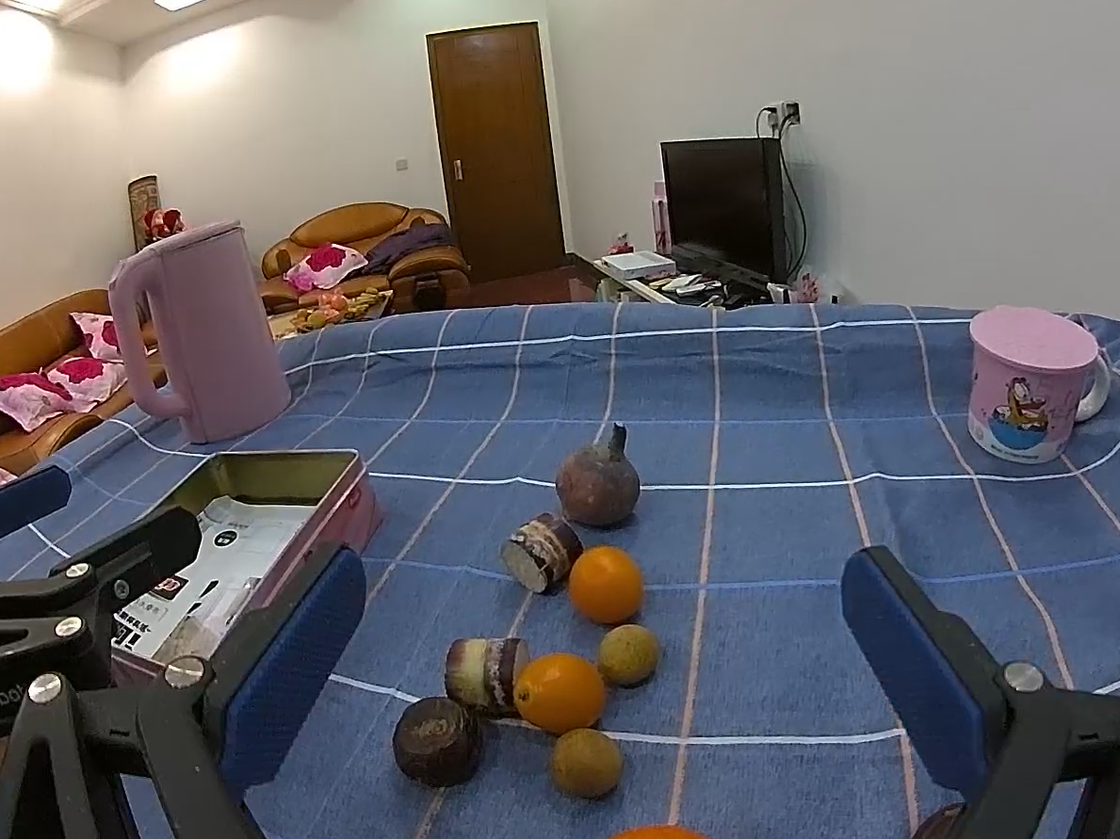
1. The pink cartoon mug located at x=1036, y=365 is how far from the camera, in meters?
0.292
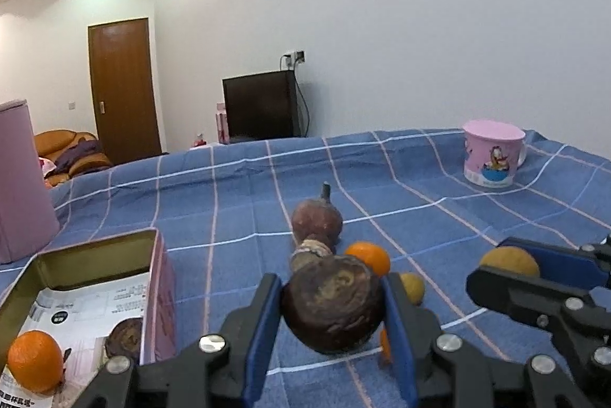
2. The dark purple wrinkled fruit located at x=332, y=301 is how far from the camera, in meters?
0.105
